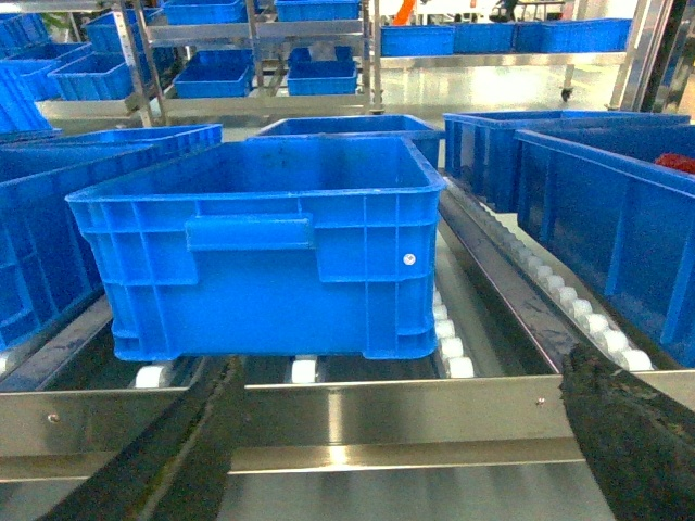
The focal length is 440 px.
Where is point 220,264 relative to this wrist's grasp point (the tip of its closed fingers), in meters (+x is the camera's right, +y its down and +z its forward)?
(-0.124, -0.027, 0.270)

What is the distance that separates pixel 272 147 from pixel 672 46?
912 millimetres

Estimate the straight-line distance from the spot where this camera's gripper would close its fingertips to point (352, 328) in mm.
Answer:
296

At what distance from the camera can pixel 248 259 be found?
36.8 cm

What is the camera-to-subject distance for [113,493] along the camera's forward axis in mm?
61

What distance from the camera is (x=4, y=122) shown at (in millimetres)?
1003

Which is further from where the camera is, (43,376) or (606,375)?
(43,376)

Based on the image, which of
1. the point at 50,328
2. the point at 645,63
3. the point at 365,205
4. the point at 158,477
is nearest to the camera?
the point at 158,477

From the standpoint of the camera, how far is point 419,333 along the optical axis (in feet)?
1.279

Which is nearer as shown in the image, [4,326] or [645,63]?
[4,326]

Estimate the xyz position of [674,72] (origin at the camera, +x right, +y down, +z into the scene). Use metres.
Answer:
(0.724, -0.449, 0.975)

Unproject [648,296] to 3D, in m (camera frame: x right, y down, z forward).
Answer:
(0.301, 0.028, 0.441)

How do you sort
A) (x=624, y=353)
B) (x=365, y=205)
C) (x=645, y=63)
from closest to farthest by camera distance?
(x=365, y=205) < (x=624, y=353) < (x=645, y=63)

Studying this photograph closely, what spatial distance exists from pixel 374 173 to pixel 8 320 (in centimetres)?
55.0

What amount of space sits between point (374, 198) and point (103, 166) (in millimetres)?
448

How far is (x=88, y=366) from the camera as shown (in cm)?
41.8

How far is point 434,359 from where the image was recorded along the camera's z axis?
0.435m

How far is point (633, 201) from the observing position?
0.452 meters

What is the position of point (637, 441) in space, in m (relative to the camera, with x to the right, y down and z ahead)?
(0.049, 0.030, 0.074)

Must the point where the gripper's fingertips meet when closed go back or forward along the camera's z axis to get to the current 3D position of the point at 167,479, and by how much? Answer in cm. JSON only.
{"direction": "back", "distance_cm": 3.1}

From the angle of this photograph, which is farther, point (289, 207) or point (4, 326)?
point (4, 326)

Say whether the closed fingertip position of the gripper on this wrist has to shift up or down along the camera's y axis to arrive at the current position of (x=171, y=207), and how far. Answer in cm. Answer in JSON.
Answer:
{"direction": "up", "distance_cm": 7.3}

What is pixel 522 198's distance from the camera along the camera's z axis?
76.2 cm

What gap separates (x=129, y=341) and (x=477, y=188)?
0.745m

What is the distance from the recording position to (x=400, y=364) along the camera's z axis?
450 millimetres

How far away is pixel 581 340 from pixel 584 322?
0.085 m

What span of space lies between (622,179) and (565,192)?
0.143 m
